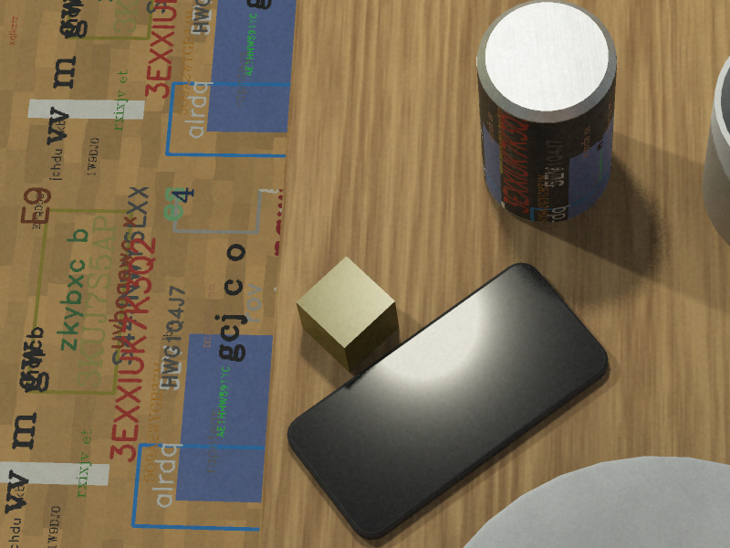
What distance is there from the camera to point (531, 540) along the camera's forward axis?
3.685ft

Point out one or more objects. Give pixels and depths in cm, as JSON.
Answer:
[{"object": "can", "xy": [547, 109], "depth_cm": 109.2}, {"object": "phone", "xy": [446, 400], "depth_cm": 116.0}]

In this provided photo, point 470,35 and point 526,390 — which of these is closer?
point 526,390

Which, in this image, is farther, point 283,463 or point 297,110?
point 297,110

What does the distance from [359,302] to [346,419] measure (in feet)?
0.192

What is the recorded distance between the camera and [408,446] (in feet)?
3.779

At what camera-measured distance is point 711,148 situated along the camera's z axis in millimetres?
1145

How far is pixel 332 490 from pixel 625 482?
0.468ft

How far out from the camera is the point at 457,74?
1240 mm

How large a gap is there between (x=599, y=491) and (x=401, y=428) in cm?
10.2

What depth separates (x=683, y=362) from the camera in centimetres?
116.8

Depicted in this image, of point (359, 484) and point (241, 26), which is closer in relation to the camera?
point (359, 484)

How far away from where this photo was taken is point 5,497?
183.8 cm

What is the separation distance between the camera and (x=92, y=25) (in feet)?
6.562

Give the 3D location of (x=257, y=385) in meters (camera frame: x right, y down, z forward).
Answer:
(-0.085, 0.089, 1.860)

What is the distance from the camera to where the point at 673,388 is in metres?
1.162

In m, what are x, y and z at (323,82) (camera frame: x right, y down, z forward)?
(-0.022, -0.102, 1.244)

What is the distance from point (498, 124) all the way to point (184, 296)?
811 millimetres
